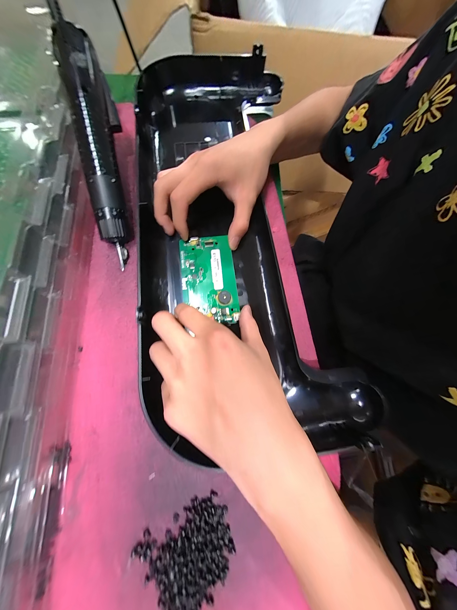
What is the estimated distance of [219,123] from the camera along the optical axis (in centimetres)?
29.5

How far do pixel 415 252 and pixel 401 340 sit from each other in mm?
99

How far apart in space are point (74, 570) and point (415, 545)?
0.955 feet

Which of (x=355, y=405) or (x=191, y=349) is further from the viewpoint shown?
(x=355, y=405)

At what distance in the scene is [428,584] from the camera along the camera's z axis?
0.149m

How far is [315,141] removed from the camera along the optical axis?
0.286 metres

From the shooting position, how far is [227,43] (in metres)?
0.322

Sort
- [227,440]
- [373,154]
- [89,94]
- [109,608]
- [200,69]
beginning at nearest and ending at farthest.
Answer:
1. [227,440]
2. [109,608]
3. [89,94]
4. [373,154]
5. [200,69]

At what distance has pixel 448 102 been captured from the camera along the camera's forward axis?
167 mm

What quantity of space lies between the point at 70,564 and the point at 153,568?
0.068 m

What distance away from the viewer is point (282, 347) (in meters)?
0.205

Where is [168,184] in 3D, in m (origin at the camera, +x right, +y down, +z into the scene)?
(-0.063, -0.127, 0.202)

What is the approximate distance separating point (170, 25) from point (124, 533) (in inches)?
25.98

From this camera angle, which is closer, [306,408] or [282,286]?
[306,408]

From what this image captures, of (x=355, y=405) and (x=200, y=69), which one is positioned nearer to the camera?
(x=355, y=405)

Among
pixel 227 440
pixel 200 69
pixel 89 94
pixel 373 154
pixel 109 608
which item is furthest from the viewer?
pixel 200 69

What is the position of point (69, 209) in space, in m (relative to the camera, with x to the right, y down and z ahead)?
(-0.171, -0.102, 0.207)

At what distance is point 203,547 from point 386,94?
47.6cm

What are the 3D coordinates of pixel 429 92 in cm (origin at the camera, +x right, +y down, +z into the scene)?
(18.2, -19.2, 17.4)

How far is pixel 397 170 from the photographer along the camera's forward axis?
0.205 m

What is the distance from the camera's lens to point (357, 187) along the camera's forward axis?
0.242 metres

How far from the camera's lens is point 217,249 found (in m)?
0.228

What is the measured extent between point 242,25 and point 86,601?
71.4 cm
